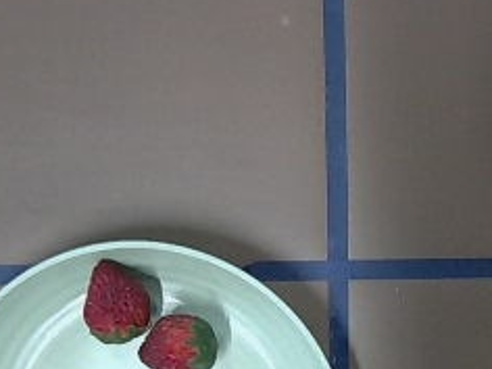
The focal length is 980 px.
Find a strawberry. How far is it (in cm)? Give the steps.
Pixel: (115, 313)
Edges: (112, 343), (124, 267)
Span in the image = sqrt((124 - 112)^2 + (343 - 267)^2) = 77 px
True span ≈ 3.6 cm
Distance = focal length * true span / span in the image = 980 * 3.6 / 77 = 45.8 cm
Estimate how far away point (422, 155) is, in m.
0.46
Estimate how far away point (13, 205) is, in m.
0.47
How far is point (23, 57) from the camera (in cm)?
46.1
